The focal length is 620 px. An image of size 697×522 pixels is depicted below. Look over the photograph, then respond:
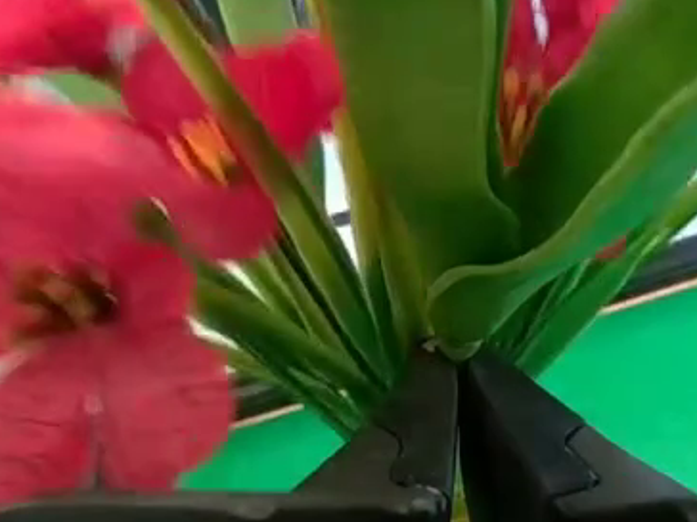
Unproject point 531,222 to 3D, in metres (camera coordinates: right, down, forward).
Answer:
(0.032, -0.007, 0.105)

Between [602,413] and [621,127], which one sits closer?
[621,127]

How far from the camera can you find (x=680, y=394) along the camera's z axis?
0.345 meters

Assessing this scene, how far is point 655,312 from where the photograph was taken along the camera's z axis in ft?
1.294

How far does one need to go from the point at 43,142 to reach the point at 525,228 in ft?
0.252

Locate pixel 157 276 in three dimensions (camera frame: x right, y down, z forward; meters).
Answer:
(-0.030, 0.003, 0.101)

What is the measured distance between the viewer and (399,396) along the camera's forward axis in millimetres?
84

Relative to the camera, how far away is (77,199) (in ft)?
0.306

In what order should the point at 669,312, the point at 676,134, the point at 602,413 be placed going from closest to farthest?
the point at 676,134 < the point at 602,413 < the point at 669,312

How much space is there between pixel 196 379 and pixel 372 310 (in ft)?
0.104

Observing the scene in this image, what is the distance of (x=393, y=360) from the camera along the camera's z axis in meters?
0.111

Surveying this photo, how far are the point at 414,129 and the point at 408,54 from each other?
0.036ft

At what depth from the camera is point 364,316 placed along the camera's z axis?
0.361 feet

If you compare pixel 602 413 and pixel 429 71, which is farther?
pixel 602 413

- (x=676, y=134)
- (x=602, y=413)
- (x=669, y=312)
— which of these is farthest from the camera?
(x=669, y=312)

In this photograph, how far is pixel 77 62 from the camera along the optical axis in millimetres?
99

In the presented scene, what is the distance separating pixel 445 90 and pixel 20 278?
7.0 cm

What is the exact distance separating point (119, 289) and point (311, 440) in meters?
0.275

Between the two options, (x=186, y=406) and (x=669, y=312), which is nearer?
(x=186, y=406)

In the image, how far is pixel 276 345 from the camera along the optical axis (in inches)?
4.41

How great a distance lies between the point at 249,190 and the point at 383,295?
0.029m

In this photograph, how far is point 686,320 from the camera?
15.21 inches

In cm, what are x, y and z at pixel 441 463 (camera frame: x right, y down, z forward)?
(1.0, 2.2, 6.5)
